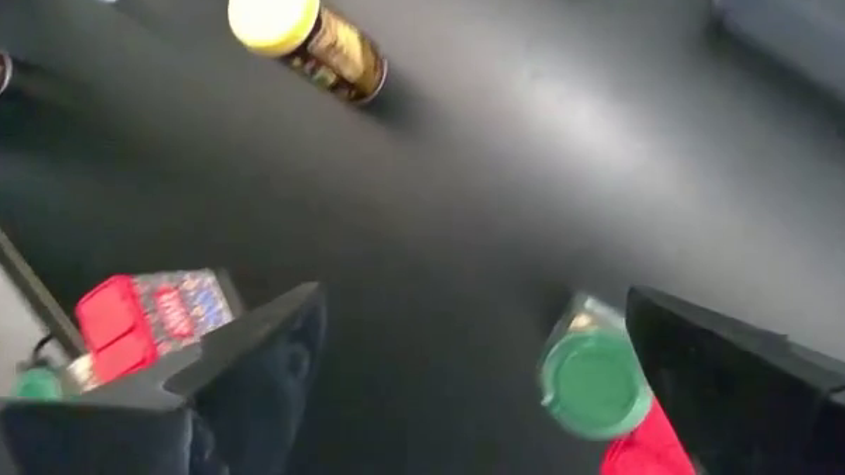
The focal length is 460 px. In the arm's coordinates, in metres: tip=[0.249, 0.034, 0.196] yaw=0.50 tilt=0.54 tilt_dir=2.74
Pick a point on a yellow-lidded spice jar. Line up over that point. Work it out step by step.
Yellow-lidded spice jar: pixel (284, 25)
Going straight down, the gripper lands at: (561, 271)
Gap right in the picture ≈ -0.130 m
Gap up in the picture ≈ 0.133 m
Picture right, in the arm's axes = (cos(yaw), sin(yaw)) = (cos(0.50), sin(0.50)) = (0.878, 0.479)
Picture up, in the arm's axes = (-sin(yaw), cos(yaw)) = (-0.479, 0.878)
Move = gap right × picture right + gap up × picture up = -0.130 × (0.878, 0.479) + 0.133 × (-0.479, 0.878) = (-0.178, 0.055) m
Goal = tip + move = (0.249, 0.034) + (-0.178, 0.055) = (0.071, 0.089) m
Length of the move = √((-0.178)² + 0.055²) = 0.186 m
Lined up before moving (within 0.02 m)? 0.186 ≥ 0.02, so no
